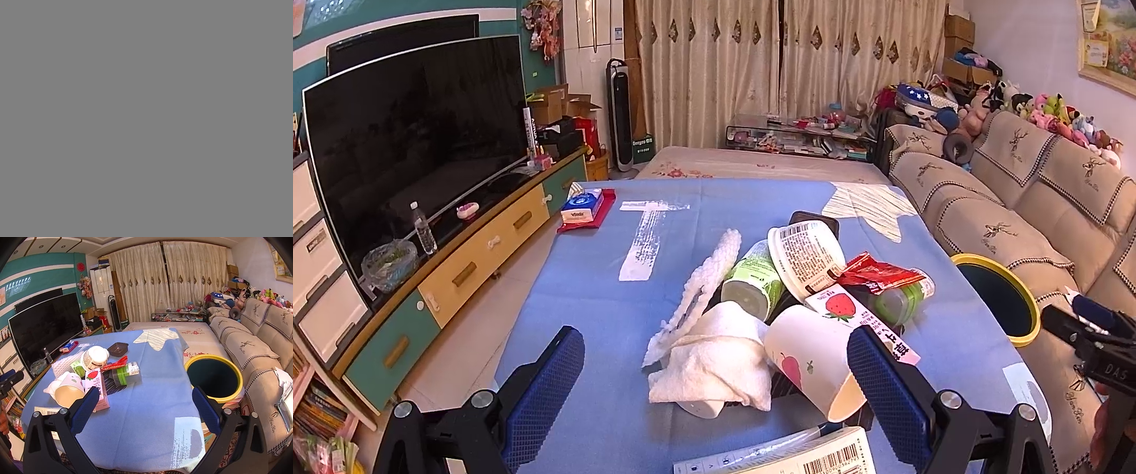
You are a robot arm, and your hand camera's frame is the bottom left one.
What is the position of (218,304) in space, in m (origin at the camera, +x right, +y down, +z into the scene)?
(1.421, -1.018, 1.674)

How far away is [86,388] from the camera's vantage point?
9.63 inches

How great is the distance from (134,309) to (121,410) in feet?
9.54

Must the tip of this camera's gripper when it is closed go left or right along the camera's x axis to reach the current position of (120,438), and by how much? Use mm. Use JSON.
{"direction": "left", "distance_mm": 50}

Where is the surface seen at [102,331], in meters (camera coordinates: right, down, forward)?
(-0.906, -0.530, 2.255)

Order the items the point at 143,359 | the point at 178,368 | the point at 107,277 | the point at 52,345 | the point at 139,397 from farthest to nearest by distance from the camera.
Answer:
the point at 107,277, the point at 52,345, the point at 143,359, the point at 178,368, the point at 139,397

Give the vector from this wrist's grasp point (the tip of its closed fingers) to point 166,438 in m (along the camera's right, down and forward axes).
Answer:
(0.038, 0.117, 0.037)

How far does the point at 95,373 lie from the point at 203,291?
288.8 centimetres

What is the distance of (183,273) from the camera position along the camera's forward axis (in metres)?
2.04

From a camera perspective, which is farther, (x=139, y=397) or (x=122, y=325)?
(x=122, y=325)

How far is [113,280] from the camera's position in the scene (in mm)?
2268

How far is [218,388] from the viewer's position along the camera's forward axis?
0.43 meters

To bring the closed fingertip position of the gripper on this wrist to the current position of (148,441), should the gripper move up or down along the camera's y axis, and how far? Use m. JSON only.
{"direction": "down", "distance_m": 0.122}

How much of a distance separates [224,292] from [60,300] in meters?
3.38

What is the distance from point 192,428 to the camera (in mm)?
172

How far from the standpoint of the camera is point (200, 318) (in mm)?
2194

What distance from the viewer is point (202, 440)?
14.5 centimetres

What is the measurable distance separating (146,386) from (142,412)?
77 mm

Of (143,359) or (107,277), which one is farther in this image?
(107,277)

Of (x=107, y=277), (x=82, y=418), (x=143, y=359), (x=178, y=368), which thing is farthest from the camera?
(x=107, y=277)

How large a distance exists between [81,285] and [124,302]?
1267mm

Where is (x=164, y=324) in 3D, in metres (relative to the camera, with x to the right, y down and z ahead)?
(0.409, -0.683, 2.296)

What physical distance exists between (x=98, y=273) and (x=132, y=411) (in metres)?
2.90

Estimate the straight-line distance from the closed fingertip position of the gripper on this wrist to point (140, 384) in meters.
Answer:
0.17

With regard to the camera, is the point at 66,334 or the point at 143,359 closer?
the point at 143,359

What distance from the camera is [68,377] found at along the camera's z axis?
0.758ft

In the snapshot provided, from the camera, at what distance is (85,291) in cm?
193.4
